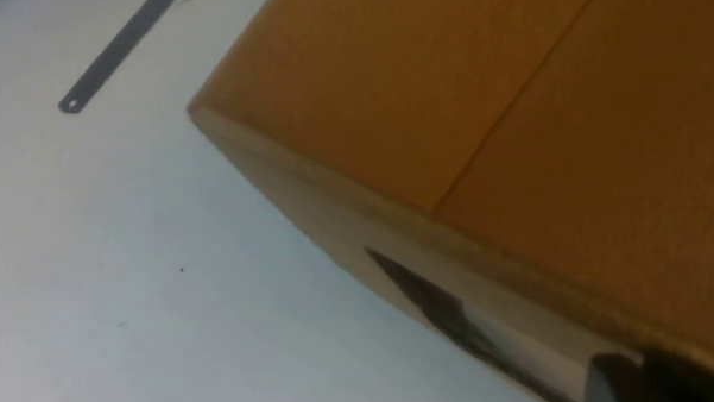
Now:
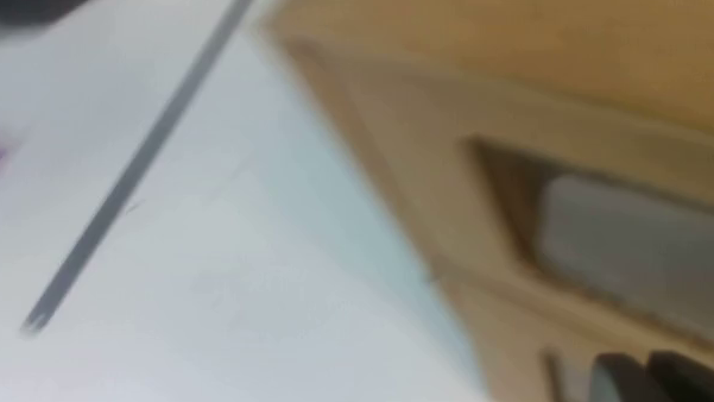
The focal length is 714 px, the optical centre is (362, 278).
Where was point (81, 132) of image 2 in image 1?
out of view
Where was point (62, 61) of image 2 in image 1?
out of view
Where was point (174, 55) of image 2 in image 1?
out of view
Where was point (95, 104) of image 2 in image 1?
out of view
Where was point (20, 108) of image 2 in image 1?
out of view
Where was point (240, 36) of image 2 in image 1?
out of view
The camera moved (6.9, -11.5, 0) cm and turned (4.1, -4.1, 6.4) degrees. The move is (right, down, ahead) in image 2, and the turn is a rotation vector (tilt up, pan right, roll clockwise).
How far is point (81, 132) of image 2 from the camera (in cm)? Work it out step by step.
Same point in image 1: out of view, so can't triangulate
Estimated depth ~ 80.8 cm
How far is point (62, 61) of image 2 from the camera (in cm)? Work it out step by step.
Same point in image 1: out of view, so can't triangulate
Estimated depth ~ 92.5 cm
